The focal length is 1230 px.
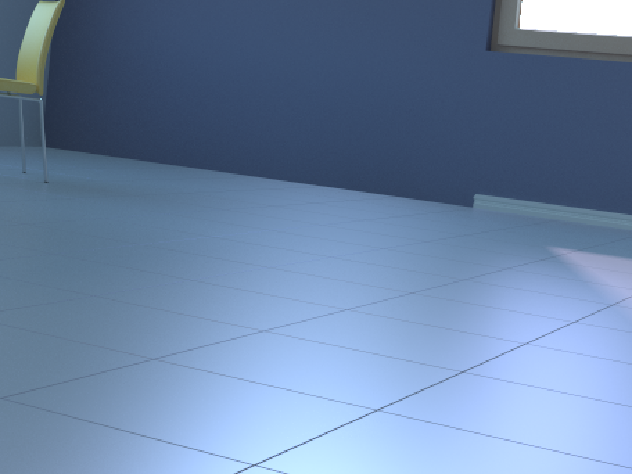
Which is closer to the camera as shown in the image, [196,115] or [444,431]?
[444,431]

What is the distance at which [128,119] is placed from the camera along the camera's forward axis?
21.1ft

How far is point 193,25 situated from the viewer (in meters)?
6.21

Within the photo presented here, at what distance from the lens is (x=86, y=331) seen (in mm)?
2112

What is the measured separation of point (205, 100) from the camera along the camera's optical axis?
6202mm

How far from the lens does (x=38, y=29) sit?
4.77 metres

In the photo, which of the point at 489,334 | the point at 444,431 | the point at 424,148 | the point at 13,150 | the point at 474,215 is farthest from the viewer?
the point at 13,150

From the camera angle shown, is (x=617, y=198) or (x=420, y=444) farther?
(x=617, y=198)

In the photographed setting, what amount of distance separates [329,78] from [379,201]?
815 millimetres

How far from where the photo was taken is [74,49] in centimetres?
656

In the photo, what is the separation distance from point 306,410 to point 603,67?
3.87 m

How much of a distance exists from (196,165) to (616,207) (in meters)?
2.14

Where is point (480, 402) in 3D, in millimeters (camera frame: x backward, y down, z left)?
(-1903, 250, -250)

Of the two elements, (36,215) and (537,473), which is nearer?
(537,473)

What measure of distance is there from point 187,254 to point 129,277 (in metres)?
0.46

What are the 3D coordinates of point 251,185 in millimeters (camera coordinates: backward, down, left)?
(-5569, -237, 292)

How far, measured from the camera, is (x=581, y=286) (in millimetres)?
3330

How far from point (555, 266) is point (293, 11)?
2.67 metres

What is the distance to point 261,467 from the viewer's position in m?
1.47

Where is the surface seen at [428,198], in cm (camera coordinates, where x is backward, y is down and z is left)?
(-568, -18, -52)

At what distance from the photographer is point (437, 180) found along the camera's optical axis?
5658 millimetres

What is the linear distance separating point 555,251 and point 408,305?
1.52 m

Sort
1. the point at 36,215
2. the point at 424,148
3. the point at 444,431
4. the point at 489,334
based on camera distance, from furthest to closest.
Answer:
the point at 424,148 → the point at 36,215 → the point at 489,334 → the point at 444,431
